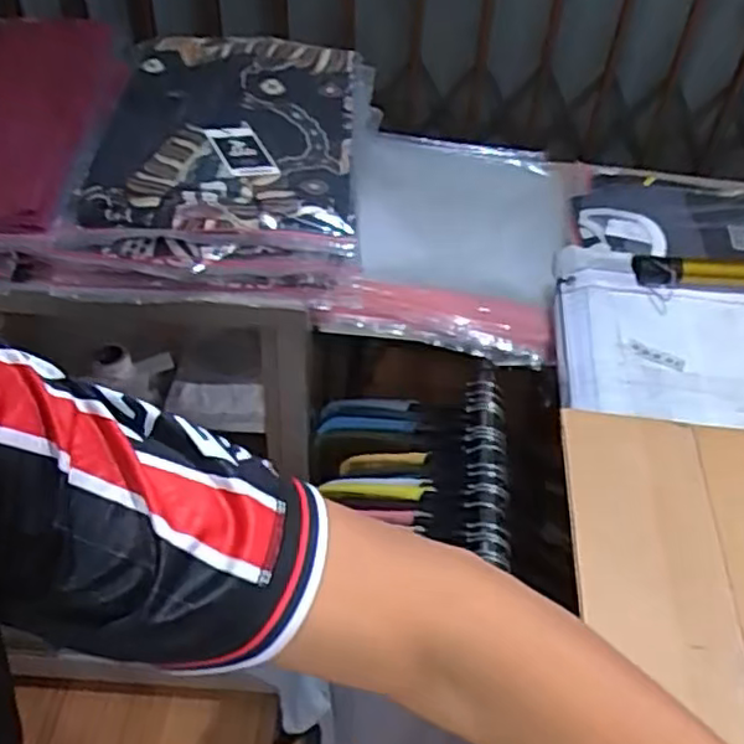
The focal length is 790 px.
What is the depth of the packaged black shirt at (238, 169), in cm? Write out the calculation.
Edges: (68, 208), (355, 208)
Real size: about 30.3 cm
Apparent size = 355 - 68 = 287 px
Distance from the camera = focal length * real size / apparent size = 790 * 30.3 / 287 = 83.4 cm
